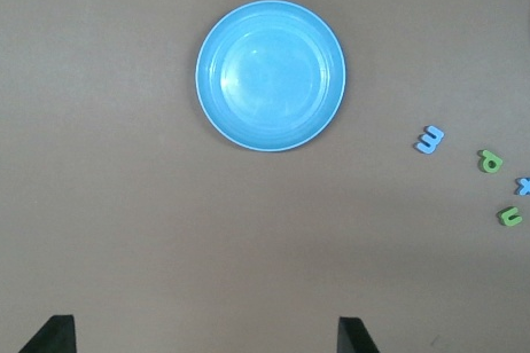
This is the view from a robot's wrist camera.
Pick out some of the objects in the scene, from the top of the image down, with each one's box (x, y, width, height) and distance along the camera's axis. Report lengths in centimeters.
- blue plate: [196, 0, 149, 151]; 60.8 cm
- blue letter: [414, 125, 31, 30]; 61.9 cm
- green letter: [478, 150, 26, 23]; 62.4 cm
- green letter: [498, 206, 25, 21]; 63.0 cm

